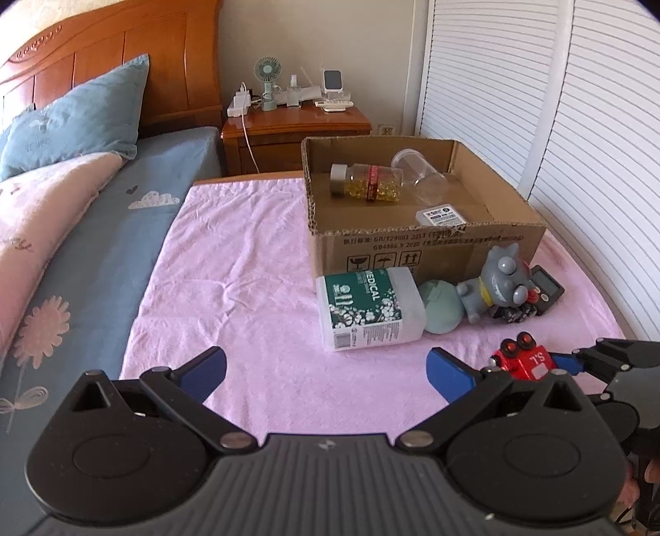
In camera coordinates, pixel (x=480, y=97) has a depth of 76.8 centimeters.
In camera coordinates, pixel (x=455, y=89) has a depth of 89.4 centimeters.
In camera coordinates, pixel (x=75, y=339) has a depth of 33.5 centimeters.
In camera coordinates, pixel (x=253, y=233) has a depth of 37.0 centimeters.
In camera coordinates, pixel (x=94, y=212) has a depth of 56.9 centimeters.
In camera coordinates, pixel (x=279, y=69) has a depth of 90.7 centimeters.
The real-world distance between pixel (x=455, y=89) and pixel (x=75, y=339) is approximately 126.8 centimeters.
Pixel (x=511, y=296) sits 23.3 centimeters from the camera.
